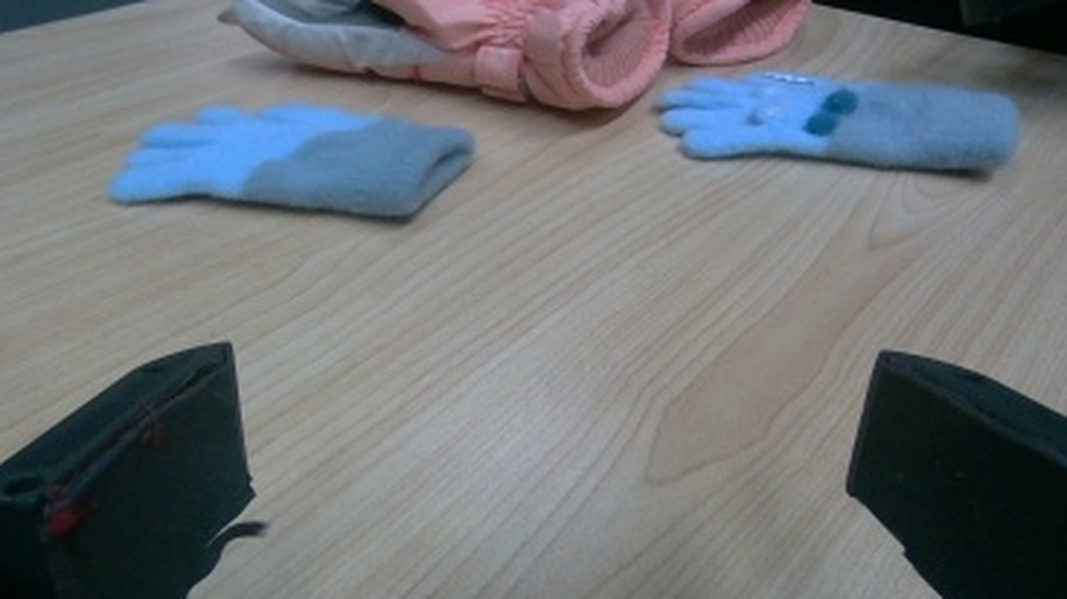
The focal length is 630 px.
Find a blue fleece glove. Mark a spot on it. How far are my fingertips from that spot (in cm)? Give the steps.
Where the fingertips would meet: pixel (545, 385), depth ≈ 11.2 cm
Blue fleece glove: pixel (300, 155), depth ≈ 23.6 cm
Forward = object depth − fingertip depth = 23.6 − 11.2 = 12.4 cm
Right of the fingertips ≈ -8.0 cm
Down from the fingertips ≈ -7.9 cm
Distance = √(forward² + right² + down²) = √(12.4² + (-8.0)² + (-7.9)²) = 16.7 cm
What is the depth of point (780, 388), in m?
0.16
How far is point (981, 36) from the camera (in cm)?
38.1
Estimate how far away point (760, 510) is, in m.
0.14
